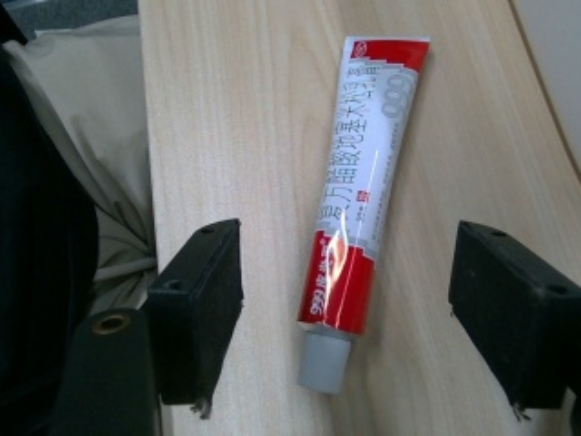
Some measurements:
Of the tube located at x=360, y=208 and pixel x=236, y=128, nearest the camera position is the tube located at x=360, y=208.
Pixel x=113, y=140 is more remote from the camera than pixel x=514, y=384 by 200mm.
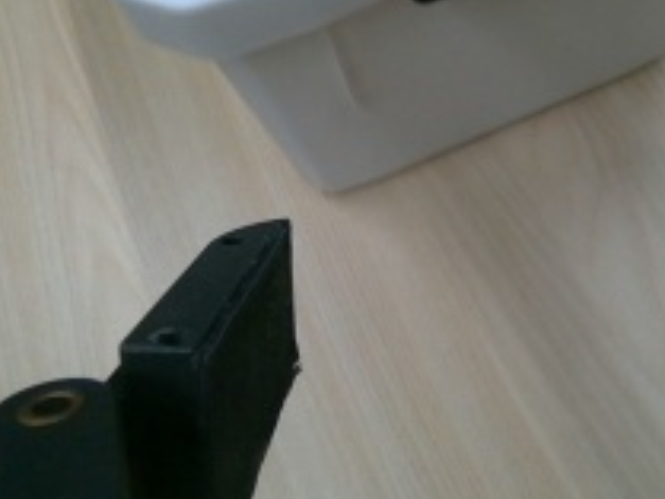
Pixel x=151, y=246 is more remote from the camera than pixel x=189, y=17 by 138mm.
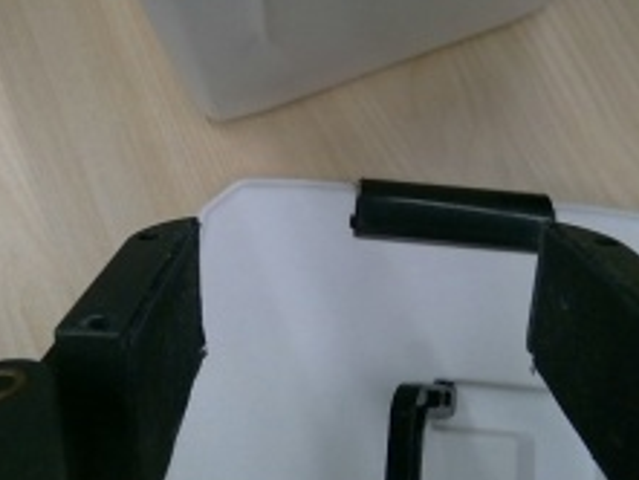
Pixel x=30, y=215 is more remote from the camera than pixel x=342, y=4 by 55mm.
